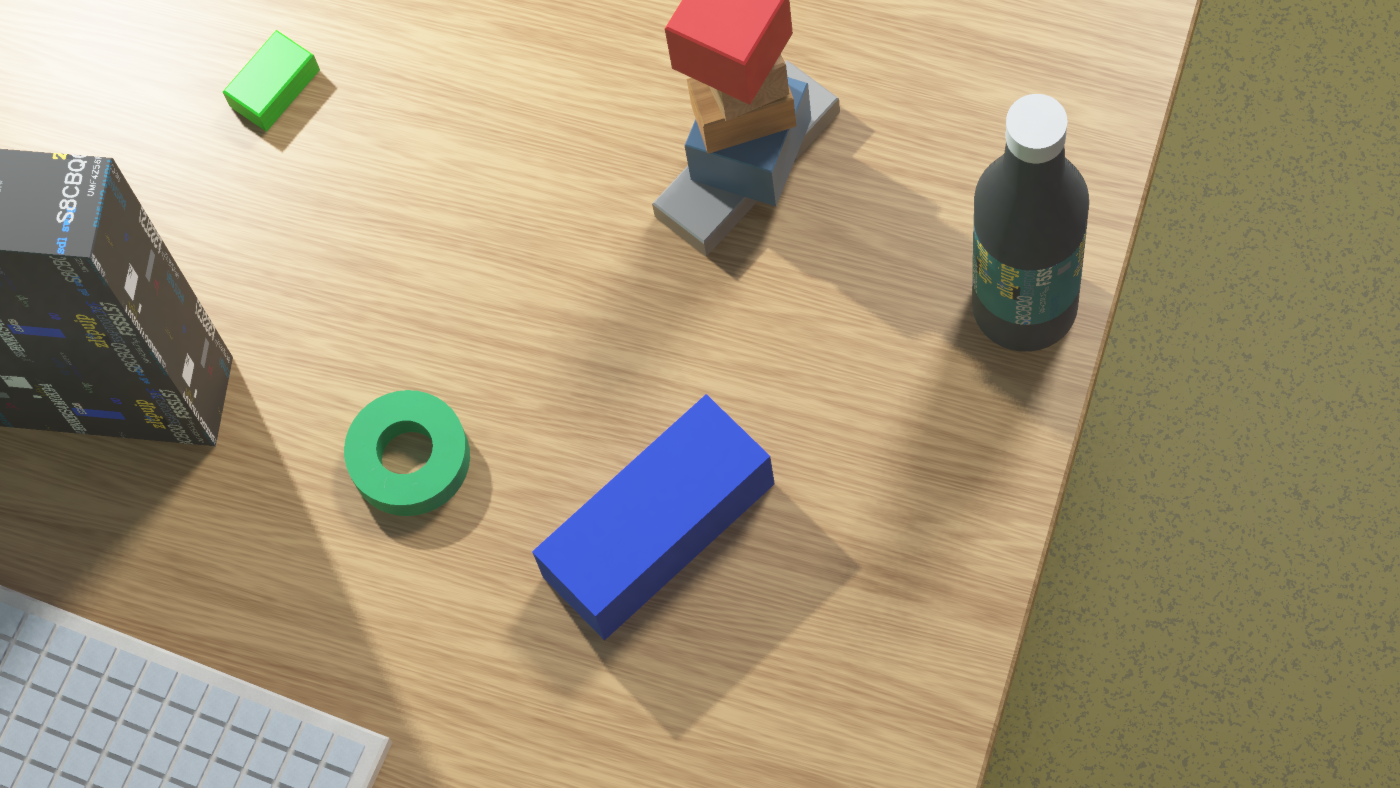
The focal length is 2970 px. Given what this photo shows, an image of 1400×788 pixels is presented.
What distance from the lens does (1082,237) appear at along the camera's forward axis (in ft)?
5.119

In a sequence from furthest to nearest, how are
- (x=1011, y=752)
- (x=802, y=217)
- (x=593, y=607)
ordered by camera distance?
(x=1011, y=752) > (x=802, y=217) > (x=593, y=607)

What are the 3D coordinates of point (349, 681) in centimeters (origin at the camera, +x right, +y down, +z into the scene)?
(-19.2, 15.8, 162.8)

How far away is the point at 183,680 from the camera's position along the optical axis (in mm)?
1618

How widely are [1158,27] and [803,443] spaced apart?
1.081ft

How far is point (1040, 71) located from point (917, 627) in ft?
1.132

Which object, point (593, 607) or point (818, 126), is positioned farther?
point (818, 126)

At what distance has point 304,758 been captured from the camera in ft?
5.250

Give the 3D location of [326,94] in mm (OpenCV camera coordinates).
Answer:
(-222, -178, 1760)

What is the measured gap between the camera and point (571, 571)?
1.593 metres

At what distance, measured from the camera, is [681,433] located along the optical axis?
5.303ft

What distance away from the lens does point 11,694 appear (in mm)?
1623

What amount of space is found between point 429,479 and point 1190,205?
3.583ft

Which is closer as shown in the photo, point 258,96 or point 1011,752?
point 258,96

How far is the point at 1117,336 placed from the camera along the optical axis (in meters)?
2.515

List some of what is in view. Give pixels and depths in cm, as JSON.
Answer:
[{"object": "bottle", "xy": [1029, 232], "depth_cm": 152.8}]

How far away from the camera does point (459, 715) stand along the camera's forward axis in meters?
1.617

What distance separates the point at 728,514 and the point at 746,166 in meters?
0.195
